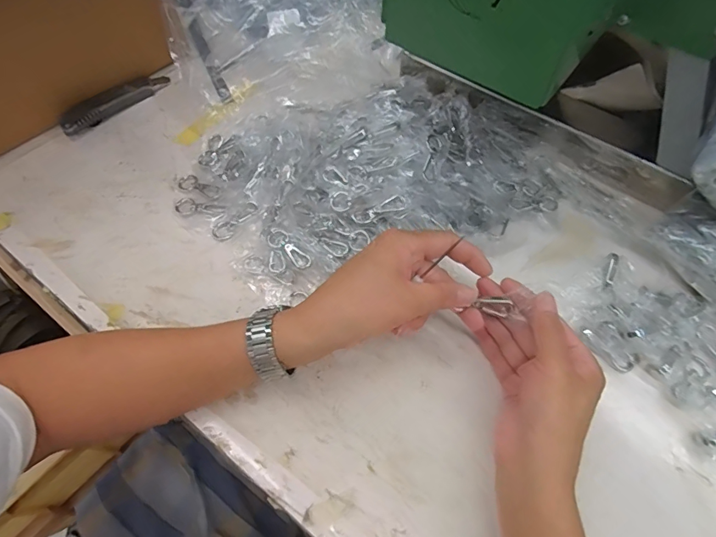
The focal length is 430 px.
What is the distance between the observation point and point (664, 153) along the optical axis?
17.41 inches

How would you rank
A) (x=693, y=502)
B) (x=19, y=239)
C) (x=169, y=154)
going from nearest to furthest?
(x=693, y=502)
(x=19, y=239)
(x=169, y=154)

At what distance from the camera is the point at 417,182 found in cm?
46.0

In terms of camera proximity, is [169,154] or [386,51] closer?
[169,154]

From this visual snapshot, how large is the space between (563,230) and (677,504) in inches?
10.41

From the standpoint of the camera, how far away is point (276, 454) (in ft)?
1.207

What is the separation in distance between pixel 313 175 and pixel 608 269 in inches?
12.73

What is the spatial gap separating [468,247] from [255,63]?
14.88 inches

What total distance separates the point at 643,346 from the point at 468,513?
0.701ft

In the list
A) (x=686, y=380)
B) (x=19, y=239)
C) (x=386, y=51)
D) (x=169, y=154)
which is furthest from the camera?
(x=386, y=51)

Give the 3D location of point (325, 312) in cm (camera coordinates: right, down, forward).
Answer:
(-2.4, 3.3, 33.0)

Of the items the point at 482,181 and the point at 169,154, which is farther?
the point at 169,154

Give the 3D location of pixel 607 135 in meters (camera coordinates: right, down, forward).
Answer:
(0.292, -0.156, 0.508)

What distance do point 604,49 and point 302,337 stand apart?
0.457 m

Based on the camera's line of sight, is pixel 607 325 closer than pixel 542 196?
Yes

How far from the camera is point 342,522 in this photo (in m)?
0.344

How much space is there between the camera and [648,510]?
34.9 centimetres

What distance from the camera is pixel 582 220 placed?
1.571 feet

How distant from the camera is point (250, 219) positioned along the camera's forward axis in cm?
47.8

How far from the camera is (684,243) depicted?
0.408m

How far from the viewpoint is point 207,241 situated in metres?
0.470

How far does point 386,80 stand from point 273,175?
211mm

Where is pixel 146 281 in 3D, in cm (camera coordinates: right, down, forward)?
(-21.8, 1.3, 44.8)
